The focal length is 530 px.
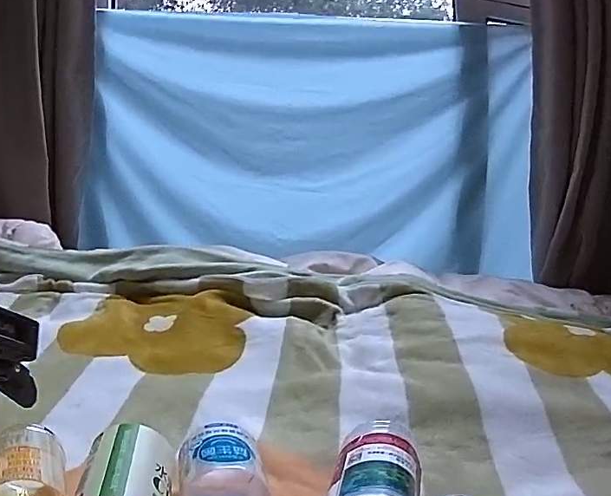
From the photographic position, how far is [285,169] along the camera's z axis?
3.956 ft

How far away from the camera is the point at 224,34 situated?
1.154 meters

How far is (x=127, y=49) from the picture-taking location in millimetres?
1142

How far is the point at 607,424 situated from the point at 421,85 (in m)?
0.925

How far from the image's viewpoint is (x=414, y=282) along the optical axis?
2.495ft

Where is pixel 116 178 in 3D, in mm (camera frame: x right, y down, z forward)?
(-434, -174, 1195)

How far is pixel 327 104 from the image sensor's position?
1191 millimetres

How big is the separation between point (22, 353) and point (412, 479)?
0.227 meters

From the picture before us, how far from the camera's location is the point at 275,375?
1.794 feet

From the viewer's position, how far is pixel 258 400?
0.500m

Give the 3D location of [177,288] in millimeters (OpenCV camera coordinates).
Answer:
(-180, 55, 734)

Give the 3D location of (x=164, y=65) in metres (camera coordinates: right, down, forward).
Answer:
(-0.304, -0.430, 1.154)

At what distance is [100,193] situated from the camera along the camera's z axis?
1201mm

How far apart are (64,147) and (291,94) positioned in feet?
1.699

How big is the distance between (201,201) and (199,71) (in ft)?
0.998

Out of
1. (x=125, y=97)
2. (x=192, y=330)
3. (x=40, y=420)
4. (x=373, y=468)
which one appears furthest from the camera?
(x=125, y=97)

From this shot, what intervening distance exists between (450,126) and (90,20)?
845 millimetres

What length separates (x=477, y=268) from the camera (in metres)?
1.254

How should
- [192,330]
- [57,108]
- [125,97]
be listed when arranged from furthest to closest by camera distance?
[125,97], [57,108], [192,330]

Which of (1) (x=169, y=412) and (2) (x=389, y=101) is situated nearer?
(1) (x=169, y=412)

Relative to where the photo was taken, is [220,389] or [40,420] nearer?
[40,420]

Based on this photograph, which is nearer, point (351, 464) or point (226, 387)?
point (351, 464)

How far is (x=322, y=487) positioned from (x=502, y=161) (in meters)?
1.032
